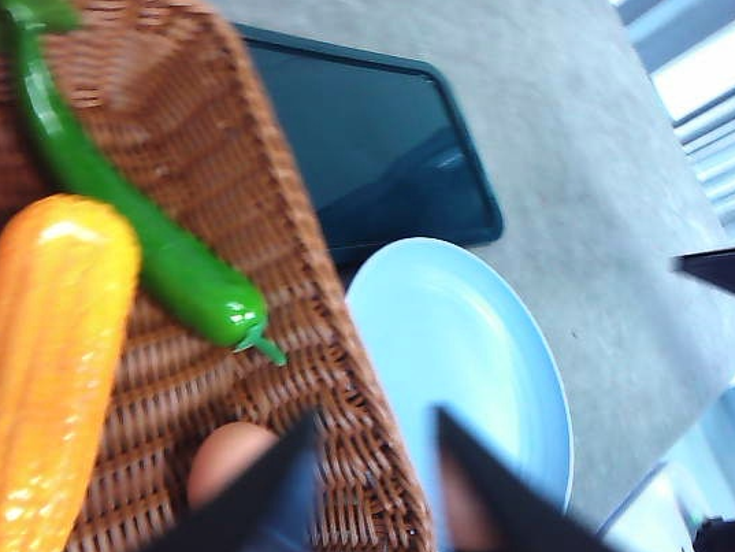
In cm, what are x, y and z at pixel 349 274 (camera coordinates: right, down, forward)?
(-1.1, -0.1, 38.1)

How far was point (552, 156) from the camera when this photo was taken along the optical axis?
629 millimetres

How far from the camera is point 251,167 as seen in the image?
11.74 inches

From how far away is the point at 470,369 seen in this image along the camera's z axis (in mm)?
418

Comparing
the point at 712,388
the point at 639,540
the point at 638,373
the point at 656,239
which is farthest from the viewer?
the point at 656,239

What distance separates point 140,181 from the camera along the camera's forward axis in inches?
12.20

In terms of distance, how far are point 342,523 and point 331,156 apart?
0.754 feet

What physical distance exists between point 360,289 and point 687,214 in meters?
0.64

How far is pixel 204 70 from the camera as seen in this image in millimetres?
307

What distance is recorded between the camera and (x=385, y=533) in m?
0.27

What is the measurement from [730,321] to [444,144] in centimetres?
50.6

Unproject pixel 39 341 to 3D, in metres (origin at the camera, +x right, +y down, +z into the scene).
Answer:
(-0.106, 0.021, 0.205)

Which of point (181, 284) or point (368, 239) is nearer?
point (181, 284)

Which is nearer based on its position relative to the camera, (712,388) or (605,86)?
(712,388)

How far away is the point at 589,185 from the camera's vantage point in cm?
66.2

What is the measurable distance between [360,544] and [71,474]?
0.13m

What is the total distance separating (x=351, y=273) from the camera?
383mm

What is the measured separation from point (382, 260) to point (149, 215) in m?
0.15

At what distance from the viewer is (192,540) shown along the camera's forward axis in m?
0.08

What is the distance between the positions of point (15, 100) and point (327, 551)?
0.756ft

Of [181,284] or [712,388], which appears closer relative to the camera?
[181,284]

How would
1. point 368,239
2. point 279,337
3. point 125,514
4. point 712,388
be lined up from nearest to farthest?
point 125,514, point 279,337, point 368,239, point 712,388

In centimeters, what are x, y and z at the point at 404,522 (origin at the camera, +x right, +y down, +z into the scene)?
(1.6, 10.6, 27.0)
